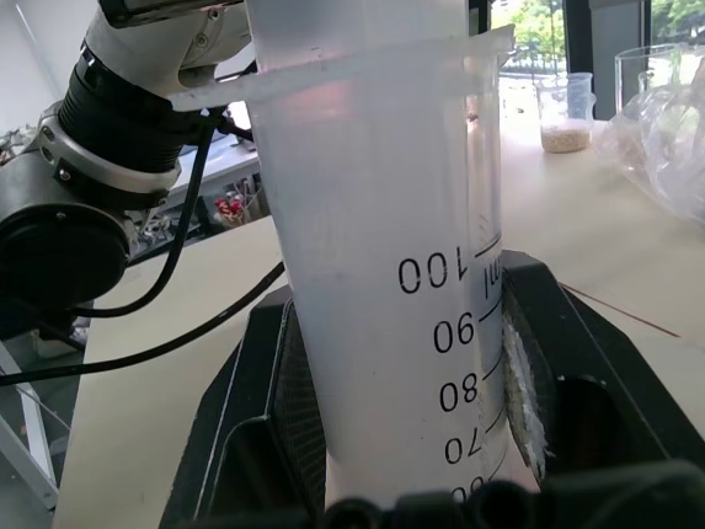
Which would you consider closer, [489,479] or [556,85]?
[489,479]

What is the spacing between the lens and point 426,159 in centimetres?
6.5

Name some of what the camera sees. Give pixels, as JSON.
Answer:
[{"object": "clear barrel", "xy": [385, 274]}]

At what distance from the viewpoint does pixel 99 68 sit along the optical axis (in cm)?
20.2

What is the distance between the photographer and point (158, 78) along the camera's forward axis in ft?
0.660

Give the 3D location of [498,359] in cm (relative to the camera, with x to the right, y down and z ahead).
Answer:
(2.4, 1.6, 8.0)

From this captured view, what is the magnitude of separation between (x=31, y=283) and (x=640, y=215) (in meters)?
0.463

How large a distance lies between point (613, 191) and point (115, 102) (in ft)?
1.524

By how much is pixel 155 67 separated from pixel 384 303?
0.176 m

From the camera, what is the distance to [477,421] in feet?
0.263

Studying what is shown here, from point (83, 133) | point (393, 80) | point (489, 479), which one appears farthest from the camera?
point (83, 133)

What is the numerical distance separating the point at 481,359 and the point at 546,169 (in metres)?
0.579

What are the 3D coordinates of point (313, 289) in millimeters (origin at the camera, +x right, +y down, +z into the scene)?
(-6, 4, 73)

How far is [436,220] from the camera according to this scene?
2.66 inches

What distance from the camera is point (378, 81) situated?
62 millimetres

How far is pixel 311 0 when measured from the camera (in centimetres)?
6.4

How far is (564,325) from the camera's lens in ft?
0.220

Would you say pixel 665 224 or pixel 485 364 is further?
pixel 665 224
